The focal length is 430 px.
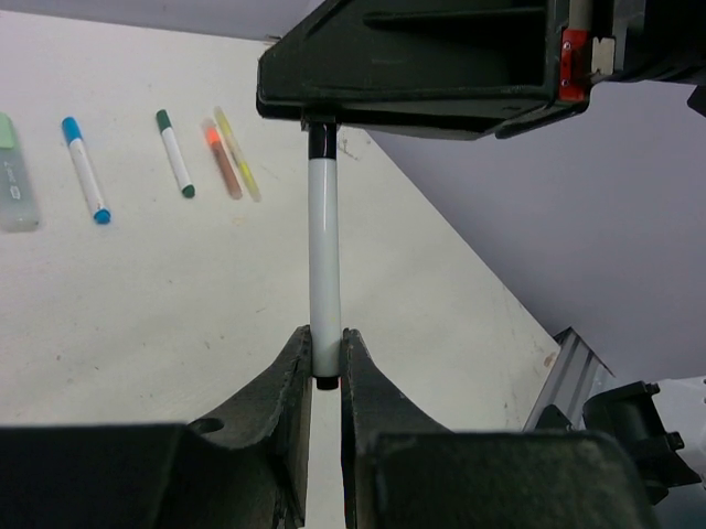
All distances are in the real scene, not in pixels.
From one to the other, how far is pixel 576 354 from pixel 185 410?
0.578 metres

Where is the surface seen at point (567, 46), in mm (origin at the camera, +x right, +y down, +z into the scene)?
(56, -60, 116)

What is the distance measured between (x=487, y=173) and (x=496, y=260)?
147 millimetres

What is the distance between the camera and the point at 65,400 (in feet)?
0.905

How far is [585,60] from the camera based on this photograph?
4.47 inches

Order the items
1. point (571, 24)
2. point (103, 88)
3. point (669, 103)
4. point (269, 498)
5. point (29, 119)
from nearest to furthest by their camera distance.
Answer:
point (269, 498)
point (571, 24)
point (29, 119)
point (103, 88)
point (669, 103)

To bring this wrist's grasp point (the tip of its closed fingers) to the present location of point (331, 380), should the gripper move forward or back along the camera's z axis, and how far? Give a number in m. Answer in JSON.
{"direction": "back", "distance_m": 0.018}

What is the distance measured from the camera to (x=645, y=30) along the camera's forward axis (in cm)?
13.5

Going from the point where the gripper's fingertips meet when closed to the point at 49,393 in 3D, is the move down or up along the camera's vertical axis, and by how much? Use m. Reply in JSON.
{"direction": "down", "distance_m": 0.057}

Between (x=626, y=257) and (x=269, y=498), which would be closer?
(x=269, y=498)

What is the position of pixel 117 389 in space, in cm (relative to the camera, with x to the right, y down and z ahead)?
(-16.8, 8.4, 29.6)

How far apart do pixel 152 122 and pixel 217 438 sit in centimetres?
48.6

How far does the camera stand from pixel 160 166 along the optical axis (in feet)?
1.432

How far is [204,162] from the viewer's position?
1.558 feet

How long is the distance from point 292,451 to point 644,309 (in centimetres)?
68.6

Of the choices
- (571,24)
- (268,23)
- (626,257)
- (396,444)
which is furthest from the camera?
(268,23)

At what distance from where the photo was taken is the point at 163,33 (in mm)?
579

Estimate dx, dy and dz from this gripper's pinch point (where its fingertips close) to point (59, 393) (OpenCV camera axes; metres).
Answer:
(-0.187, 0.058, 0.128)

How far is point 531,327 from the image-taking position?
64.3cm

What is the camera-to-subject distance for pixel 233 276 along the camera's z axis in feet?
1.330

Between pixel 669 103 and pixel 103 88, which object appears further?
pixel 669 103

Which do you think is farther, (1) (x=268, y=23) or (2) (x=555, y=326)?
(1) (x=268, y=23)

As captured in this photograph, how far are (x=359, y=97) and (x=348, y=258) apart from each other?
0.391 meters

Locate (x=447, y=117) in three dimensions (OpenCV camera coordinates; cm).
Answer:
(3.0, -5.1, 14.5)

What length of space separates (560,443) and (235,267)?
40.3 centimetres

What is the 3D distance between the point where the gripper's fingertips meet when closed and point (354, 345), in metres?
0.023

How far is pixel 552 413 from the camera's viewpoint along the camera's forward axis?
20.77 inches
